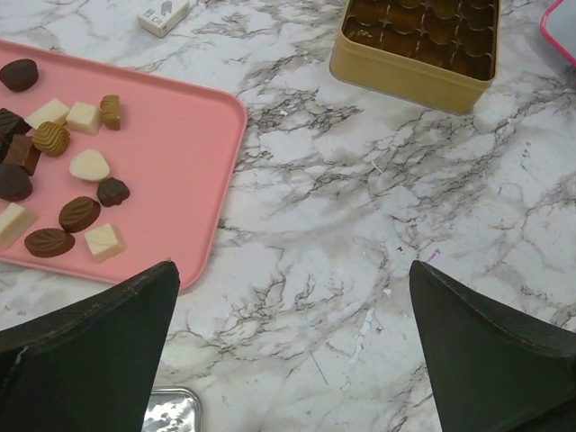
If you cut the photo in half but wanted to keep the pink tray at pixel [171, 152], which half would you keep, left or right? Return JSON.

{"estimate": "left"}

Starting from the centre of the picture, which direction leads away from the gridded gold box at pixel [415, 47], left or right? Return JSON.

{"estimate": "left"}

